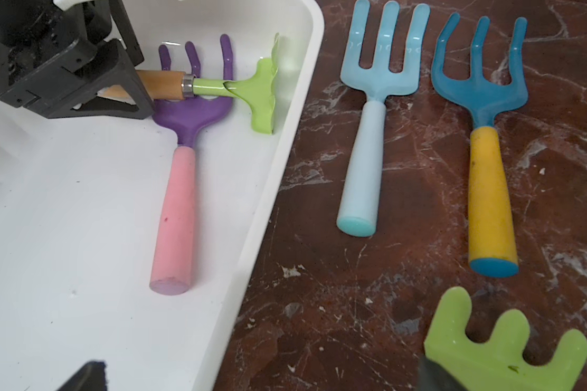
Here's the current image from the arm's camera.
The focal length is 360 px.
The maximum extent of the yellow handle at (489,211) is roughly 0.101 metres.
Of the two, the yellow handle at (489,211) and the light-blue hand fork at (376,82), the one nearest the camera is the yellow handle.
